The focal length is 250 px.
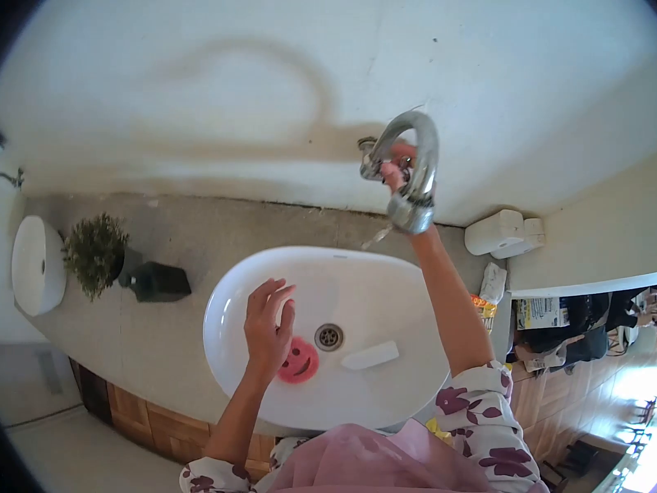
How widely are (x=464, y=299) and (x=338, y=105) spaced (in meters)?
0.299

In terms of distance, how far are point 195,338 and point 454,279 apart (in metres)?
0.553

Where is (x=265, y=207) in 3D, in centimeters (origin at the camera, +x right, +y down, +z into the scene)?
(-15.6, -9.7, 60.9)

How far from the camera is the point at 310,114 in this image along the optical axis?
0.296 m

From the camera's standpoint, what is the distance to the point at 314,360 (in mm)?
473

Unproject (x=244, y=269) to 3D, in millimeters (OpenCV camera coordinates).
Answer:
(-155, 41, 447)

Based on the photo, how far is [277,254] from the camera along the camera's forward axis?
1.522 ft

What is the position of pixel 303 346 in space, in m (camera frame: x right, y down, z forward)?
(-0.051, 0.200, 0.481)

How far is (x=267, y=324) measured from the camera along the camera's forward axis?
0.340 meters

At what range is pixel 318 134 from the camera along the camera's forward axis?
0.339m

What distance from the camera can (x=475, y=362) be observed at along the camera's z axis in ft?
0.948

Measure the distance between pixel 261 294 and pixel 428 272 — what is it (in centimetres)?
24.9

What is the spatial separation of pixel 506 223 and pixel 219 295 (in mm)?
601

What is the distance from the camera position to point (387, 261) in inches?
18.62

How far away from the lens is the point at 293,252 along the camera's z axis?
18.57 inches

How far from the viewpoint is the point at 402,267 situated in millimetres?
470

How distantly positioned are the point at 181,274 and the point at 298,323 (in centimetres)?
31.5

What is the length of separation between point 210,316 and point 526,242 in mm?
680
